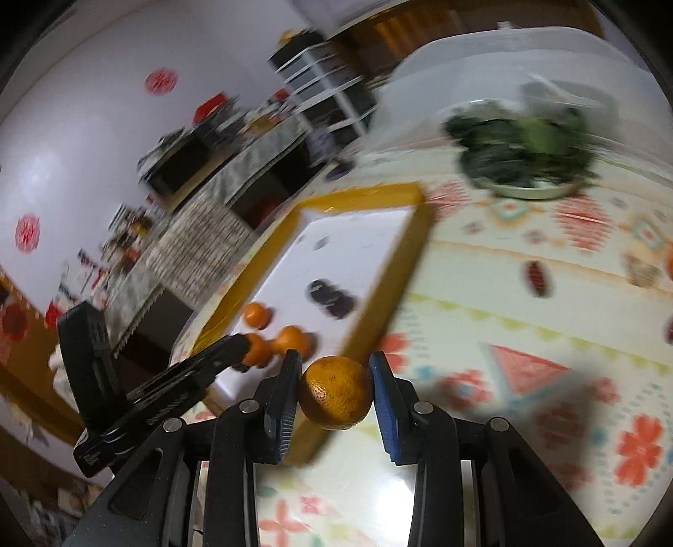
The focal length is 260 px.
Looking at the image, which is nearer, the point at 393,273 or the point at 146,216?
the point at 393,273

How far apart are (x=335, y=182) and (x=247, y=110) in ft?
5.20

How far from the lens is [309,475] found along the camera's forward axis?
0.17 metres

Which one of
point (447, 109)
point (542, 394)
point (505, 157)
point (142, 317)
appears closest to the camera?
point (542, 394)

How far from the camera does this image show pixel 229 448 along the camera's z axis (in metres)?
0.06

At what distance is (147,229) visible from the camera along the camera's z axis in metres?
1.13

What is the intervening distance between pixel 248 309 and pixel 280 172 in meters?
1.80

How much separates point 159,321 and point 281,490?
1687 millimetres

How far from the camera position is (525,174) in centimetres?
20.6

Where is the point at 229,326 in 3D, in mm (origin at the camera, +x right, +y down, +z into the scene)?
(-152, 53, 357)

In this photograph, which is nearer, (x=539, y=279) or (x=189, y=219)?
(x=539, y=279)

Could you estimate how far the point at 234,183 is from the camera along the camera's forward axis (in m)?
1.25

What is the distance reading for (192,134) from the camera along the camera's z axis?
3.514 feet

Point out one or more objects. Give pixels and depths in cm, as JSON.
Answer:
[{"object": "orange", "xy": [335, 393], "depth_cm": 9.7}]

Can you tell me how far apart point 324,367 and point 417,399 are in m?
0.04

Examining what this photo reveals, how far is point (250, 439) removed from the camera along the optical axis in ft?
0.22

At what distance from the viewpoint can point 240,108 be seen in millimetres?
1545

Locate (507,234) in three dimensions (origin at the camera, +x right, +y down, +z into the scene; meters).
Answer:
(0.177, -0.057, 0.214)
